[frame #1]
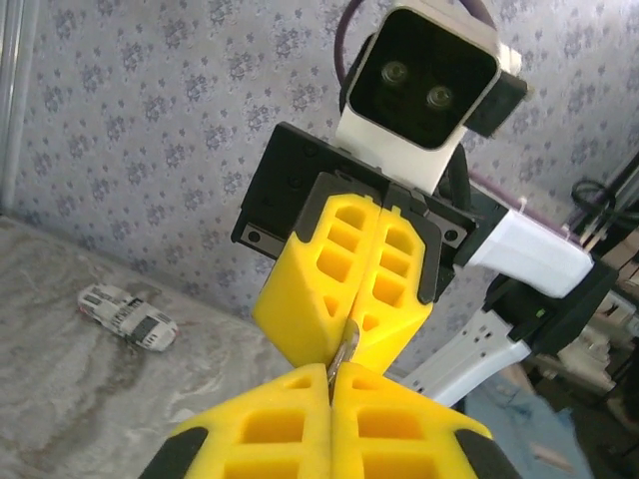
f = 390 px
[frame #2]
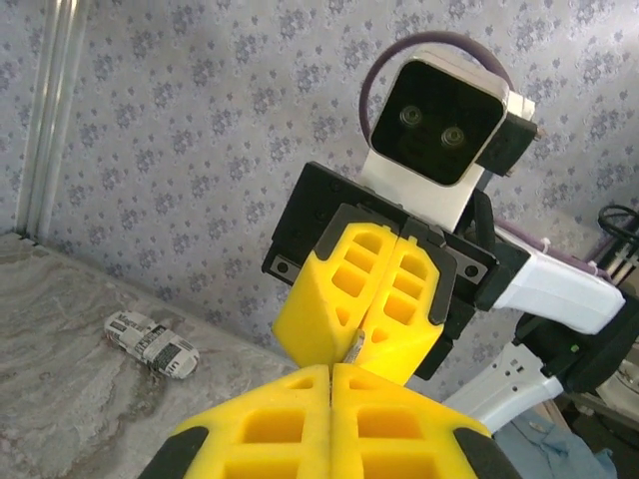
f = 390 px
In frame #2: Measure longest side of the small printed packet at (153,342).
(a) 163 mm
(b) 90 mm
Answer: (a)
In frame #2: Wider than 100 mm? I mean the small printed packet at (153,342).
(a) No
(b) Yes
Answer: (a)
